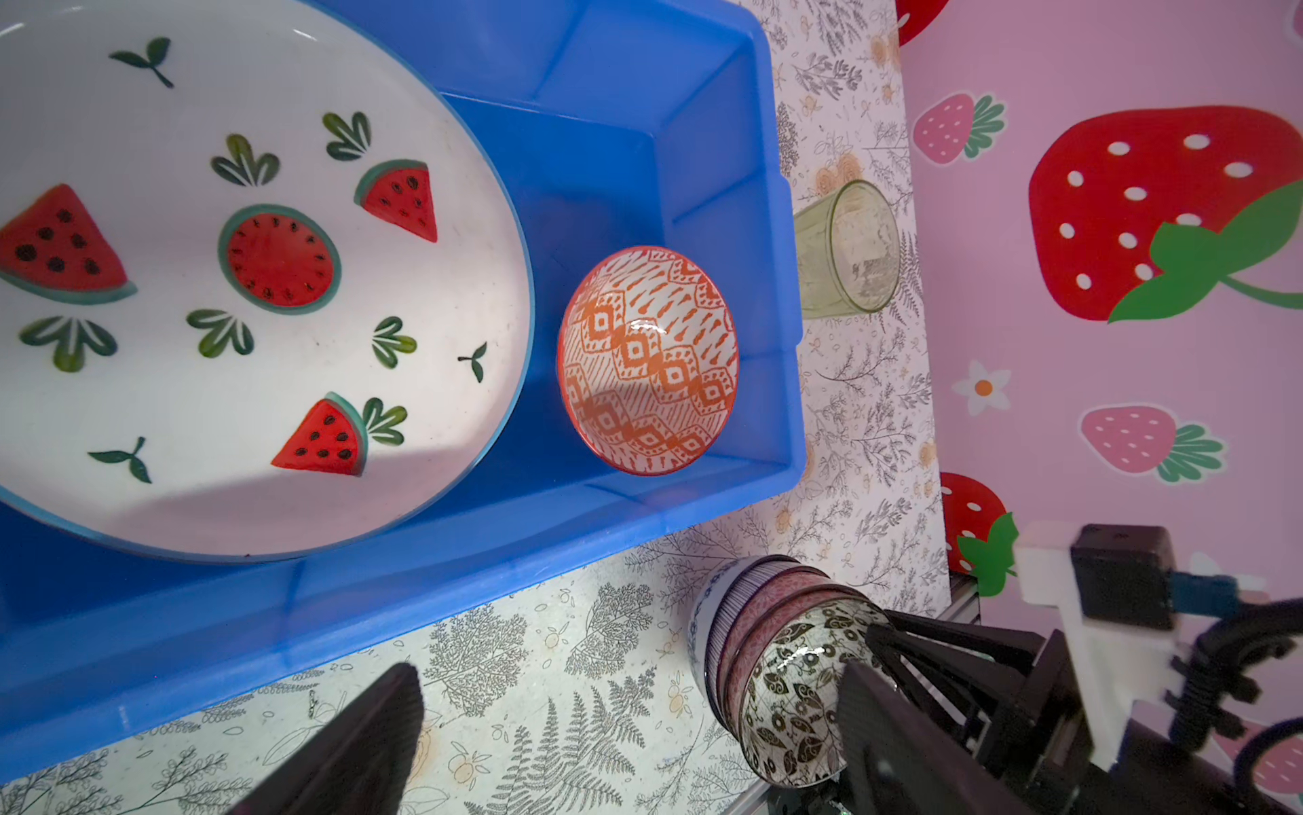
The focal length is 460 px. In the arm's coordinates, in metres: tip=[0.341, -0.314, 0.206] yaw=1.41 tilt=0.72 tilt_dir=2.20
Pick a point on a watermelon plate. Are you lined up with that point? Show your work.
Watermelon plate: pixel (246, 283)
Going straight down, the gripper lands at: (495, 573)
Offset right in the image ≈ -0.083 m
Offset up in the image ≈ 0.108 m
Image right, in the arm's axes = (cos(yaw), sin(yaw)) = (cos(1.41), sin(1.41)) = (0.160, 0.987)
Image up, in the arm's axes = (-sin(yaw), cos(yaw)) = (-0.987, 0.160)
Move = offset right × image right + offset up × image up = -0.083 × (0.160, 0.987) + 0.108 × (-0.987, 0.160) = (-0.120, -0.065) m
Target = tip + move = (0.341, -0.314) + (-0.120, -0.065) = (0.221, -0.379) m
Distance to move = √((-0.120)² + (-0.065)²) = 0.136 m
Lined up (within 0.02 m)? 0.136 ≥ 0.02, so no
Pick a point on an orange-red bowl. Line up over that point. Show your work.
Orange-red bowl: pixel (649, 361)
Going straight down, the gripper lands at: (495, 573)
Offset right in the image ≈ 0.121 m
Offset up in the image ≈ 0.096 m
Image right, in the arm's axes = (cos(yaw), sin(yaw)) = (cos(1.41), sin(1.41)) = (0.160, 0.987)
Image up, in the arm's axes = (-sin(yaw), cos(yaw)) = (-0.987, 0.160)
Move = offset right × image right + offset up × image up = 0.121 × (0.160, 0.987) + 0.096 × (-0.987, 0.160) = (-0.075, 0.135) m
Target = tip + move = (0.341, -0.314) + (-0.075, 0.135) = (0.266, -0.179) m
Distance to move = √((-0.075)² + 0.135²) = 0.154 m
Already lined up (within 0.02 m)? 0.154 ≥ 0.02, so no
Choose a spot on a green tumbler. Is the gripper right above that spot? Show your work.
Green tumbler: pixel (846, 246)
Going straight down, the gripper lands at: (495, 573)
Offset right in the image ≈ 0.229 m
Offset up in the image ≈ 0.167 m
Image right, in the arm's axes = (cos(yaw), sin(yaw)) = (cos(1.41), sin(1.41)) = (0.160, 0.987)
Image up, in the arm's axes = (-sin(yaw), cos(yaw)) = (-0.987, 0.160)
Move = offset right × image right + offset up × image up = 0.229 × (0.160, 0.987) + 0.167 × (-0.987, 0.160) = (-0.128, 0.253) m
Target = tip + move = (0.341, -0.314) + (-0.128, 0.253) = (0.213, -0.061) m
Distance to move = √((-0.128)² + 0.253²) = 0.284 m
Lined up (within 0.02 m)? 0.284 ≥ 0.02, so no
